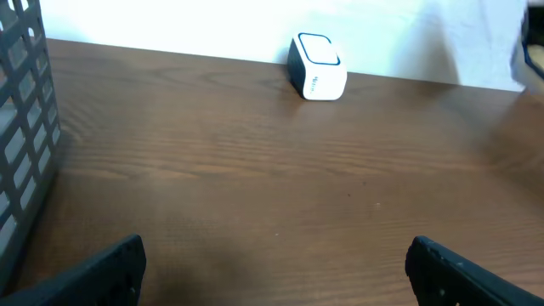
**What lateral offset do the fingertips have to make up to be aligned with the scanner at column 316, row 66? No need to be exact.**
The lateral shift required before the jaws line up with the scanner at column 316, row 66 is 74 mm to the right.

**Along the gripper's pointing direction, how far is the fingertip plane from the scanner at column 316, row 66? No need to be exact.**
Along the gripper's pointing direction, the scanner at column 316, row 66 lies ahead of the fingertips by 425 mm.

